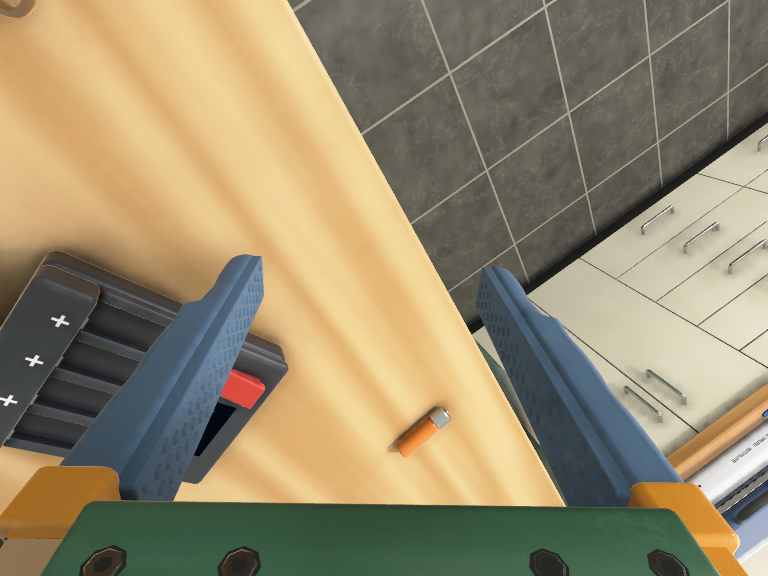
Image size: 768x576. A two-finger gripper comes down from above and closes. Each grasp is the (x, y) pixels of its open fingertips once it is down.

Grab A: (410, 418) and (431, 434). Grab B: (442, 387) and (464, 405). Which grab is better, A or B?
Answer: A

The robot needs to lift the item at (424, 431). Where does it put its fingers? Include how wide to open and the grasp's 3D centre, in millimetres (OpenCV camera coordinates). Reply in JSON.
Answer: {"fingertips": [[403, 417], [439, 433]], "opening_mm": 48, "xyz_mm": [31, 113, 364]}

